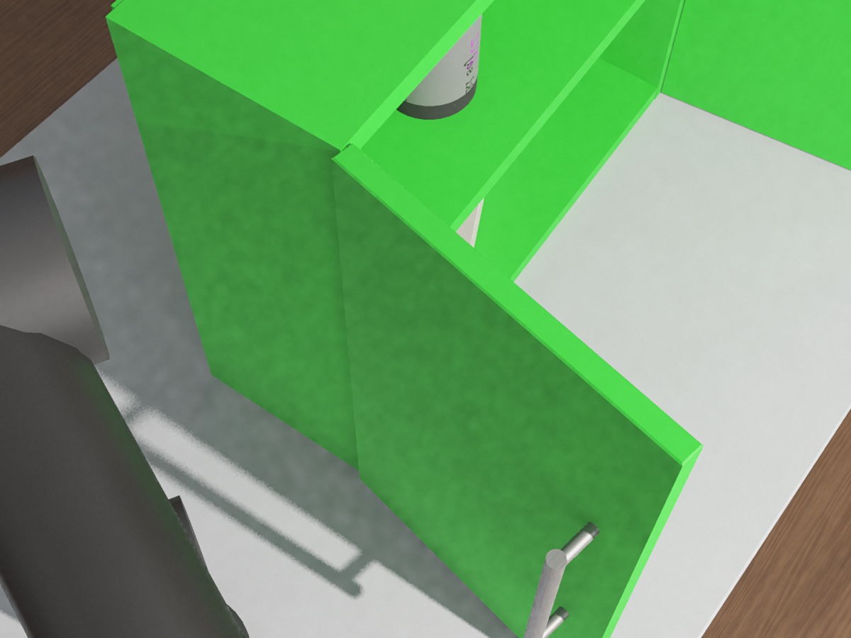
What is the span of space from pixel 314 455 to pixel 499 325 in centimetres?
41.7

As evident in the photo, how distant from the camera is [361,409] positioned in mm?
841

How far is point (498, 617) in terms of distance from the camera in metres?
0.906

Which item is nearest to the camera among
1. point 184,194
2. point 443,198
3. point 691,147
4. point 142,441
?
point 184,194

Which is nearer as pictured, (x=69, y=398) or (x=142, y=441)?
(x=69, y=398)

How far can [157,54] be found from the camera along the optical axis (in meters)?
0.654

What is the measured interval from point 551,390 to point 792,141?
2.053 ft

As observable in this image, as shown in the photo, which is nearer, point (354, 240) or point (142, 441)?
point (354, 240)

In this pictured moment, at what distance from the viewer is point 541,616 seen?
0.702m

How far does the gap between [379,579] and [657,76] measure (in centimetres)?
51.9

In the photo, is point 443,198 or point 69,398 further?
point 443,198

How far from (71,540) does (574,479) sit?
12.74 inches

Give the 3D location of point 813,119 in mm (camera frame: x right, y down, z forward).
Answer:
(335, -173, 1087)

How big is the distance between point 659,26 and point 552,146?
13.7 cm

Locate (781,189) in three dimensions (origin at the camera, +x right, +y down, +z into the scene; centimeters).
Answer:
(31.3, -11.4, 110.4)

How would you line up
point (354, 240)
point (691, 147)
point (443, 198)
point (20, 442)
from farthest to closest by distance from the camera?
point (691, 147) → point (443, 198) → point (354, 240) → point (20, 442)

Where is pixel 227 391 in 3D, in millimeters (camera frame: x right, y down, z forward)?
(-157, 58, 999)

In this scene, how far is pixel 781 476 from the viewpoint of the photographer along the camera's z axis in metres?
0.967

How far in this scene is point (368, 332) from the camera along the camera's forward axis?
2.403 ft

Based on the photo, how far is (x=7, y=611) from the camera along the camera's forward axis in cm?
90.8

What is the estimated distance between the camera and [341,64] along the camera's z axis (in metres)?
0.643

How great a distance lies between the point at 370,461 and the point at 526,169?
1.064 feet

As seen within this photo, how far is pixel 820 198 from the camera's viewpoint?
1099 mm
